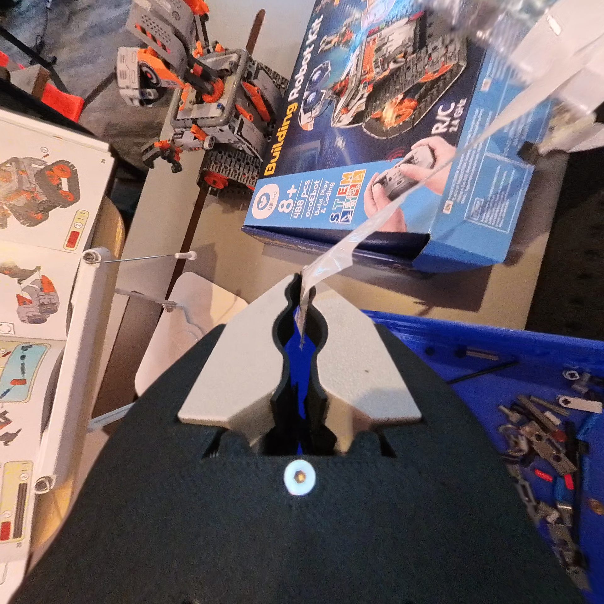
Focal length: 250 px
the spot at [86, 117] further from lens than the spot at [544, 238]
Yes.
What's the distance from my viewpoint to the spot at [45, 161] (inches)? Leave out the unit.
8.9
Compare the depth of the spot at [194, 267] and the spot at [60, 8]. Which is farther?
spot at [60, 8]
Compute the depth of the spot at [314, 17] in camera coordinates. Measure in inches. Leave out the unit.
12.2
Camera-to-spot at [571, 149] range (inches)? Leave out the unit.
8.4
